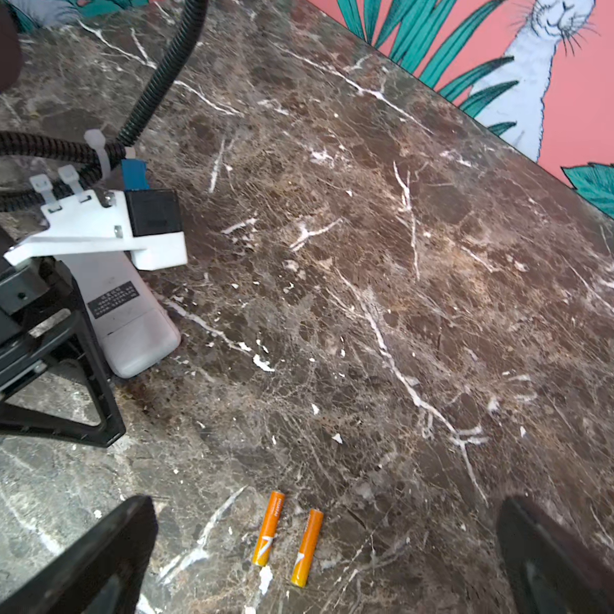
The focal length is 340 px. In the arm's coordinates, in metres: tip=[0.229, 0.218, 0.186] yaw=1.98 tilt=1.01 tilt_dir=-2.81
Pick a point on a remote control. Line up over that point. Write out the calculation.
Remote control: at (133, 319)
Where the gripper would land: (288, 529)
Offset right in the picture ≈ -0.134 m
Offset up in the picture ≈ 0.140 m
Picture right, in the arm's axes = (cos(yaw), sin(yaw)) = (cos(1.98), sin(1.98)) = (-0.398, 0.917)
Picture up, in the arm's axes = (-sin(yaw), cos(yaw)) = (-0.917, -0.398)
Move = offset right * picture right + offset up * picture up = -0.134 * (-0.398, 0.917) + 0.140 * (-0.917, -0.398) = (-0.075, -0.179) m
Goal = tip + move = (0.229, 0.218) + (-0.075, -0.179) = (0.154, 0.039) m
Length of the move = sqrt((-0.075)^2 + (-0.179)^2) = 0.194 m
Lined up to begin with (within 0.02 m)? 0.194 >= 0.02, so no
